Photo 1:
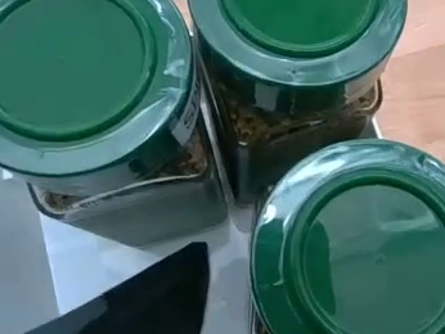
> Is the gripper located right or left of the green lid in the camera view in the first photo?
Right.
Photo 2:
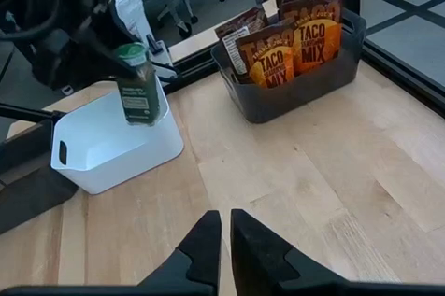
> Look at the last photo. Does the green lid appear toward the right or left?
Left.
